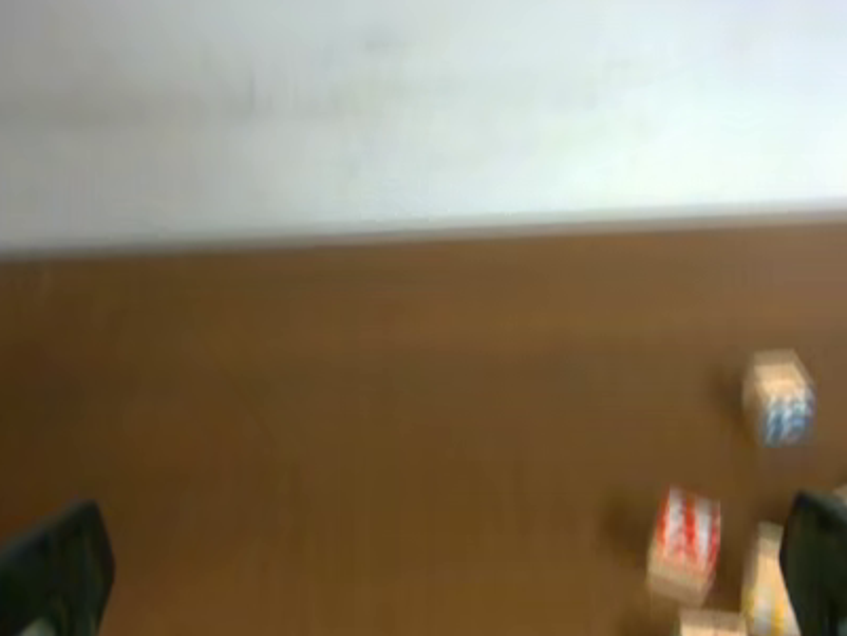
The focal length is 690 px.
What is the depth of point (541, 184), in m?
0.607
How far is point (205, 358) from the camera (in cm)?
50.8
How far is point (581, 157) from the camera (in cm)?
59.0
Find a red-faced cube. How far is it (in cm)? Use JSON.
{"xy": [687, 539], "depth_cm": 36.0}
